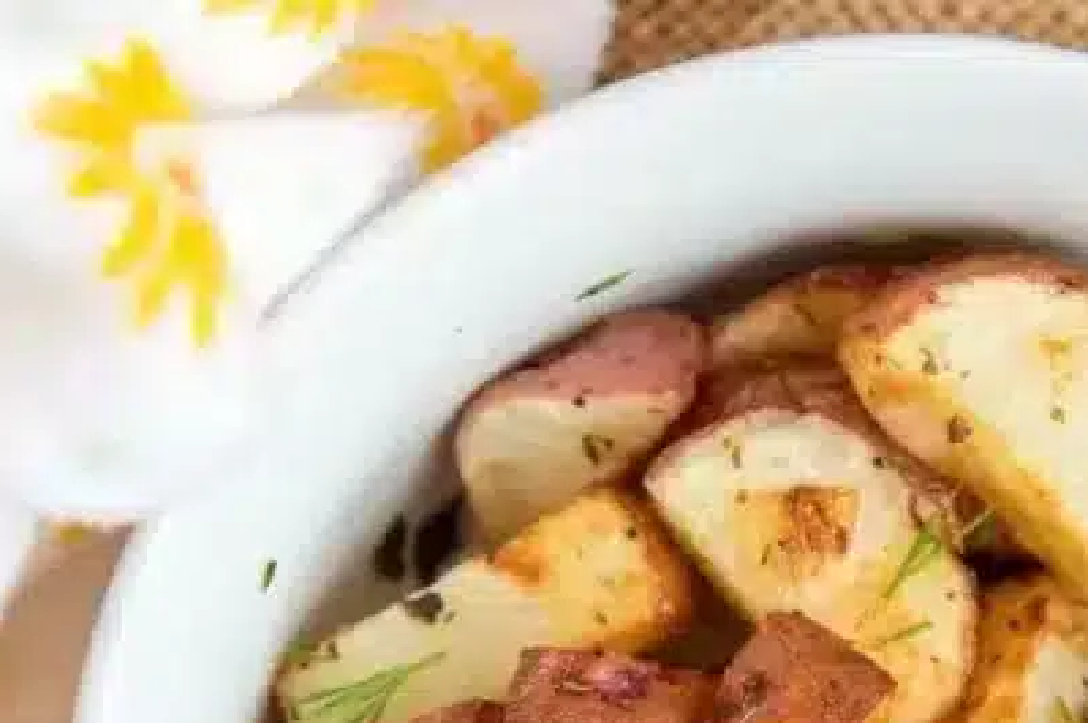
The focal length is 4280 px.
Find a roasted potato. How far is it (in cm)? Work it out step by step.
Position in the image: (496, 623)
Endpoints: (284, 710), (675, 547)
Span in pixels = √((675 − 284)² + (710 − 547)²) = 424 px
Real span ≈ 4.6 cm
Distance from the camera = focal length × real span ÷ span in pixels = 4280 × 4.6 ÷ 424 = 46.4 cm
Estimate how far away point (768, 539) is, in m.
0.459
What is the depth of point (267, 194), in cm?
45.2
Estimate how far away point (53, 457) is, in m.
0.443
